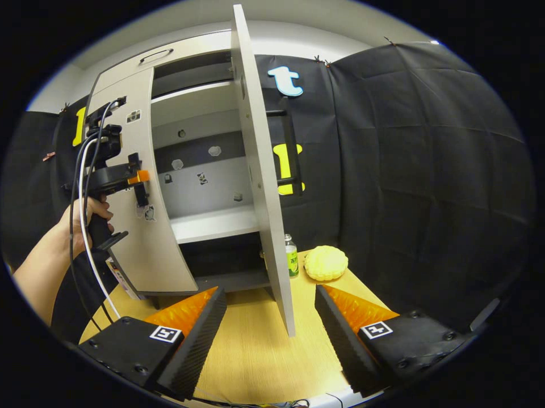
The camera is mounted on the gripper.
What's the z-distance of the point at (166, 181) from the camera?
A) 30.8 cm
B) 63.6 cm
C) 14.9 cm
B
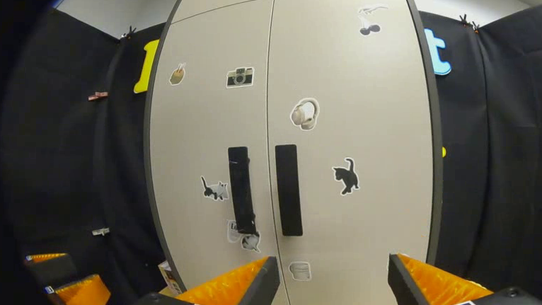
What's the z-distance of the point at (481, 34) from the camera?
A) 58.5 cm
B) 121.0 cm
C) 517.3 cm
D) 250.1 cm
A
